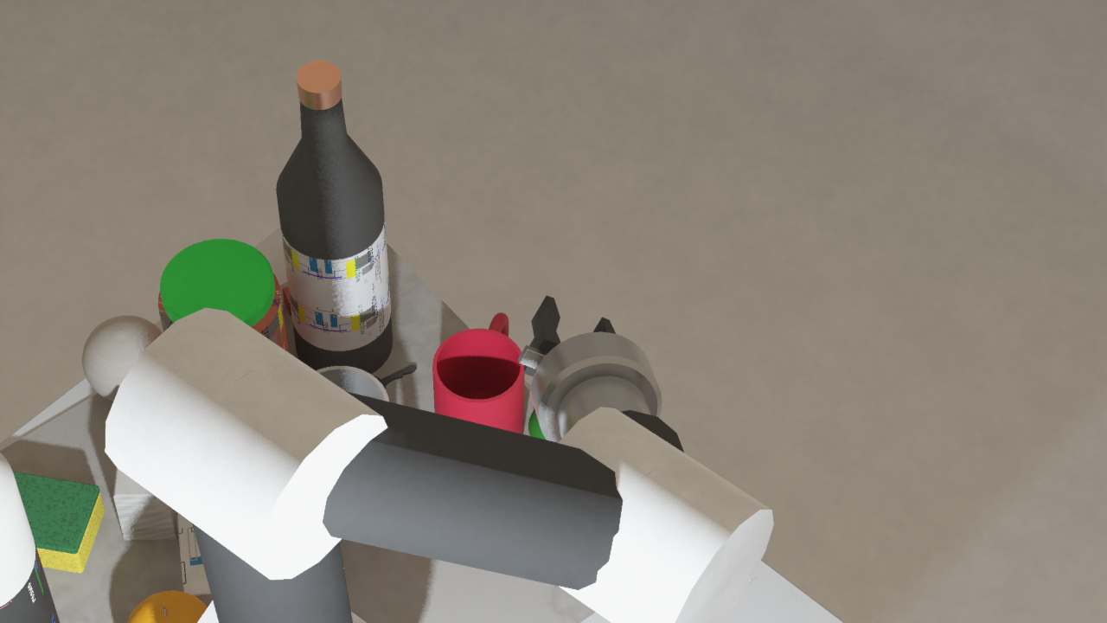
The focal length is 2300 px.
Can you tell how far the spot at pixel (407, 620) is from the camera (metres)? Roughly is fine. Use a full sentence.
Along the camera's viewing axis, the spot at pixel (407, 620) is 1.6 m out.

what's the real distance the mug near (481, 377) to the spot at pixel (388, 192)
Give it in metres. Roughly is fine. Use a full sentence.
The vector from the mug near (481, 377) to the spot at pixel (388, 192) has a length of 1.2 m.

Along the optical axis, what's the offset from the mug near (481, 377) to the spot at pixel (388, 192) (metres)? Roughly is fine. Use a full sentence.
The depth of the spot at pixel (388, 192) minus the depth of the mug near (481, 377) comes out to 1.2 m.

